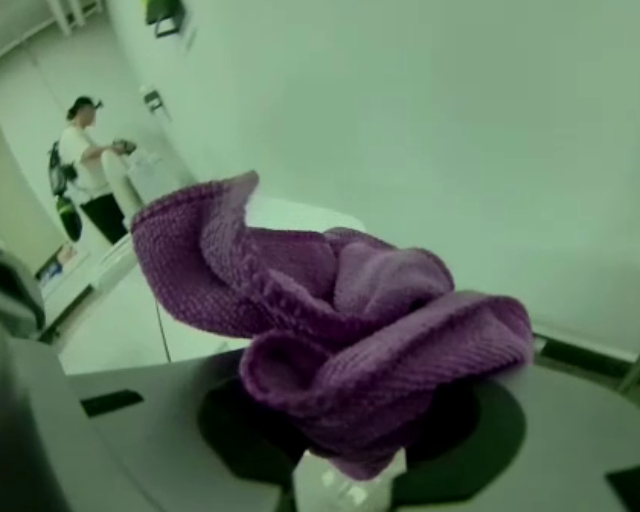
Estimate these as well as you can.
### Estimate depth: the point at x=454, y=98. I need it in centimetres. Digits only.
21.7

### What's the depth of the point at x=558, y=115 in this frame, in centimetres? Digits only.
13.8

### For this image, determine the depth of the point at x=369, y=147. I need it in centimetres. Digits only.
38.1

